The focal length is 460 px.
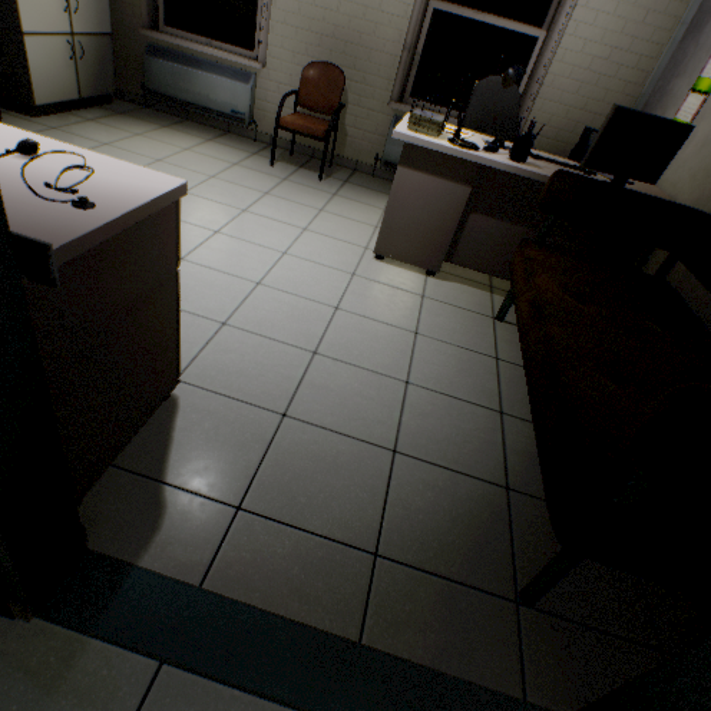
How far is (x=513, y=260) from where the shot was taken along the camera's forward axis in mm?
2841

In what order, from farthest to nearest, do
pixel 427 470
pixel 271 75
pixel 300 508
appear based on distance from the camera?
pixel 271 75, pixel 427 470, pixel 300 508

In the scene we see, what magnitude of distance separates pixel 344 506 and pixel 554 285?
5.10 feet

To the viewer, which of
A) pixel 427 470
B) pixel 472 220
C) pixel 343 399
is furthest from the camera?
pixel 472 220

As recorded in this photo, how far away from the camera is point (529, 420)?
2.36 m

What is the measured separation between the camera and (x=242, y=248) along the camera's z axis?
311cm

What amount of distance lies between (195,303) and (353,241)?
61.7 inches

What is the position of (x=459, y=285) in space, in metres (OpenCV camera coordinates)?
(0.76, -0.51, 3.46)

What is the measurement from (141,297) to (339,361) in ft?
3.76

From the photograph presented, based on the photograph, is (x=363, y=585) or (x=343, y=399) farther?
(x=343, y=399)

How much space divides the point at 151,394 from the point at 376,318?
148 cm

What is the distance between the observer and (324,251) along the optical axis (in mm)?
3381

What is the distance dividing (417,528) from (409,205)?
2.25 m

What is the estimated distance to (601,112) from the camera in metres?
4.55

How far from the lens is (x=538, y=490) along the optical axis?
1.98m

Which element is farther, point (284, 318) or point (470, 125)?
point (470, 125)

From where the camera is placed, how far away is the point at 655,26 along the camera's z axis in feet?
13.6

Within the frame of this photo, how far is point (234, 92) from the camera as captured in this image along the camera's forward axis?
493 cm

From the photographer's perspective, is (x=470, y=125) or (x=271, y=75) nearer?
(x=470, y=125)

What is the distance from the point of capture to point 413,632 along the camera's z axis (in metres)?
1.37

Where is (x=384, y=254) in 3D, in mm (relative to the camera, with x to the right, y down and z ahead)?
(210, -733, 3415)

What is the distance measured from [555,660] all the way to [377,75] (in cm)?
501

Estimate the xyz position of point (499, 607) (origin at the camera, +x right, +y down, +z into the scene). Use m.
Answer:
(0.48, 0.84, 1.51)
